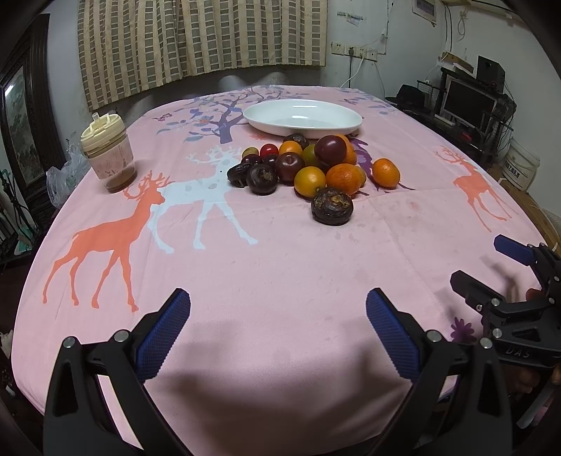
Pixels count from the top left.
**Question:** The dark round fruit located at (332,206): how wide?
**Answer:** ~4.2cm.

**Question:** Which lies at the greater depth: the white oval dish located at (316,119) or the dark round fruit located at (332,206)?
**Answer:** The white oval dish.

